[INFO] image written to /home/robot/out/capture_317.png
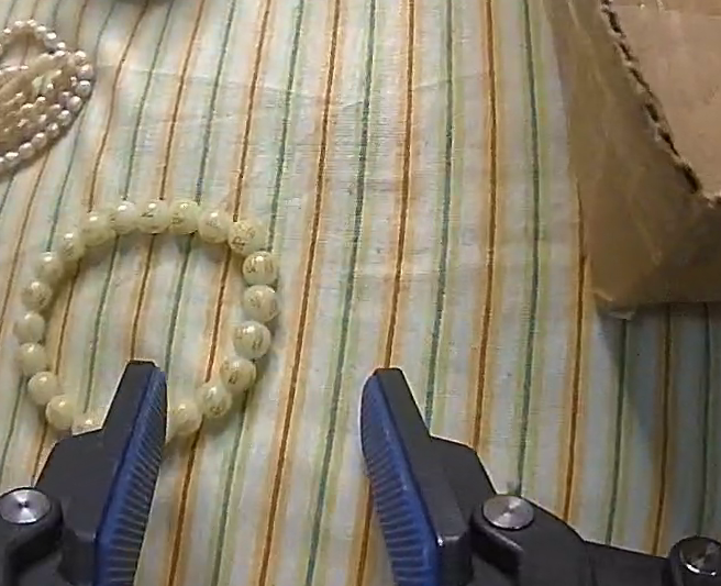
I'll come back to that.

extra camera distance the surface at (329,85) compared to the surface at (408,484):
58 millimetres.
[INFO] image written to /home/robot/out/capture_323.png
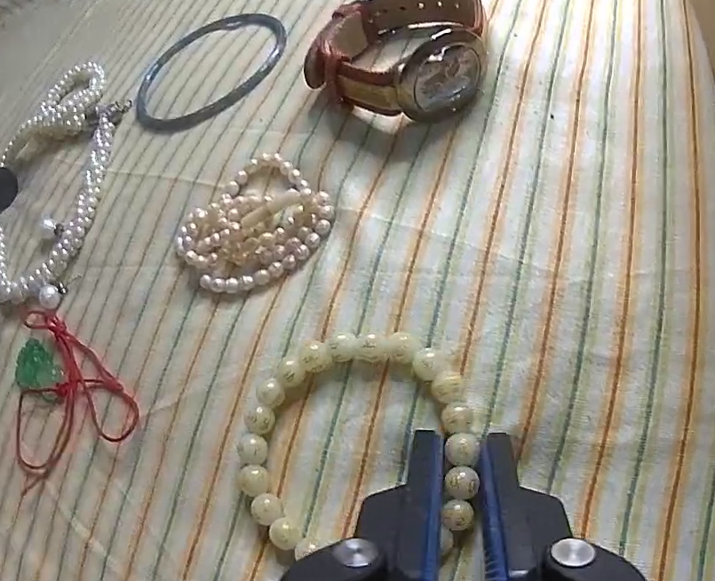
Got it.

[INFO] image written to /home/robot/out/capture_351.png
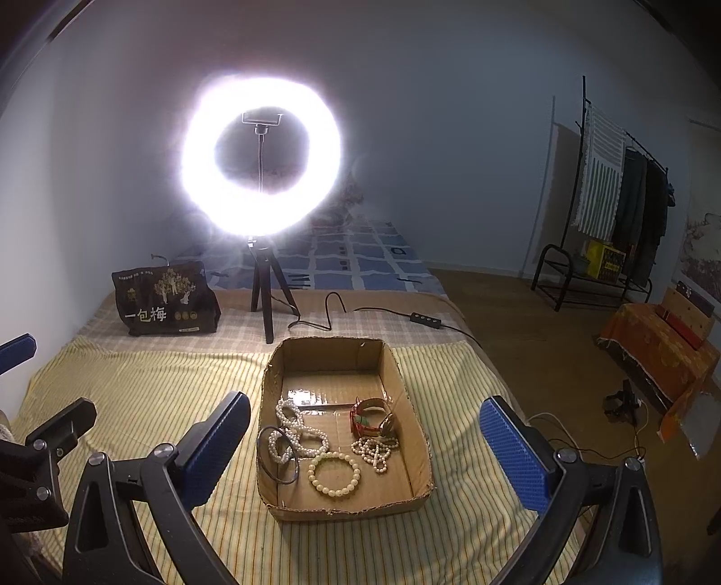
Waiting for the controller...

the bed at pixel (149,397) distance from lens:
339 millimetres.
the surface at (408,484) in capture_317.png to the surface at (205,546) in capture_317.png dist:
60 millimetres.
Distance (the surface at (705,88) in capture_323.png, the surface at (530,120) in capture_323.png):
62 millimetres.
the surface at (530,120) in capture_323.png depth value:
156 millimetres.
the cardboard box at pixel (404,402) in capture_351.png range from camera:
339 millimetres.
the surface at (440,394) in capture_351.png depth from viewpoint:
419 millimetres.
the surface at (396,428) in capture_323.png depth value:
126 millimetres.
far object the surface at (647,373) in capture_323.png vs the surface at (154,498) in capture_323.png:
The surface at (154,498) in capture_323.png.
